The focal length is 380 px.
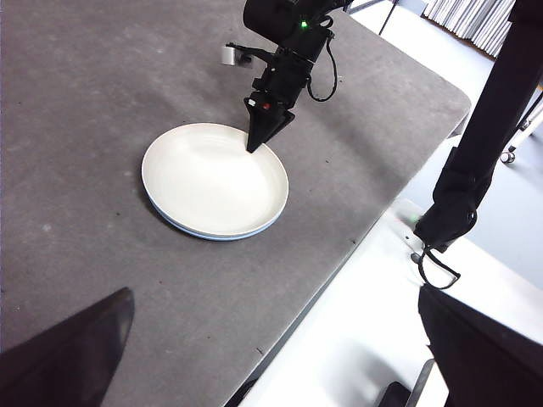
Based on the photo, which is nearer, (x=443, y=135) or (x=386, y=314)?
(x=386, y=314)

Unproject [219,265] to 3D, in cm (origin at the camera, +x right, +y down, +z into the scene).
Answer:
(-7.5, 7.9, 49.1)

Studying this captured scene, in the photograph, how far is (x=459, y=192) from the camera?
1.709ft

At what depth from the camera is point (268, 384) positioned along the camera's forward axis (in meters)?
0.422

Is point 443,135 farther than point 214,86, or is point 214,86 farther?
point 443,135

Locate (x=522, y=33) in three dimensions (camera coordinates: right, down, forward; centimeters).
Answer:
(26.5, -18.6, 41.9)

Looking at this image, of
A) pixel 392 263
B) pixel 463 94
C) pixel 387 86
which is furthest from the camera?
pixel 463 94

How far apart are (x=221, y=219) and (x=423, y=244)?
31.8cm

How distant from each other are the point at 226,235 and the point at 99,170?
7.80 inches

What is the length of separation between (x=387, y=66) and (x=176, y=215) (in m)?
0.678

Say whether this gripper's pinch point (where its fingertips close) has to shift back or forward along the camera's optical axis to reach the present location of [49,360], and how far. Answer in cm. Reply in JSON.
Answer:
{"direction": "back", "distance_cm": 4.0}

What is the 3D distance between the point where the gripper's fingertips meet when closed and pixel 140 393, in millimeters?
334

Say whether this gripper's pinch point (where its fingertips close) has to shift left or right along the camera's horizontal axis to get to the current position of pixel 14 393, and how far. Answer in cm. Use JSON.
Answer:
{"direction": "left", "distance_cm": 5.2}

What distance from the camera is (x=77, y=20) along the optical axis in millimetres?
715

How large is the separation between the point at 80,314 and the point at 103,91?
0.606 metres

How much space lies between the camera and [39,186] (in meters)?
0.488

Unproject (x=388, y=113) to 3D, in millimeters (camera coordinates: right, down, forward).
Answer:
(232, -191, 812)

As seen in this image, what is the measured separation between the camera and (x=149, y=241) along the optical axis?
484mm

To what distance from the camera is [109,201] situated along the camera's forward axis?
0.503m

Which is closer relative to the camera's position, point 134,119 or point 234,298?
point 234,298

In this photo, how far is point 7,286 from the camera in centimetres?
40.7

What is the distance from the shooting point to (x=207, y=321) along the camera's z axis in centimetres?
44.4

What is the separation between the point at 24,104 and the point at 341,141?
51.1 cm

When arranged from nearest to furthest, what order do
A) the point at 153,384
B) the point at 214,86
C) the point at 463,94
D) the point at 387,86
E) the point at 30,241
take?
the point at 153,384, the point at 30,241, the point at 214,86, the point at 387,86, the point at 463,94

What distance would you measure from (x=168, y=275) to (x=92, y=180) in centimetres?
17.2

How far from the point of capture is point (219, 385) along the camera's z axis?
1.335 feet

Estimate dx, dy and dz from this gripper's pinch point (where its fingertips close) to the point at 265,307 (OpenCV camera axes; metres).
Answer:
(-0.017, 0.098, 0.351)
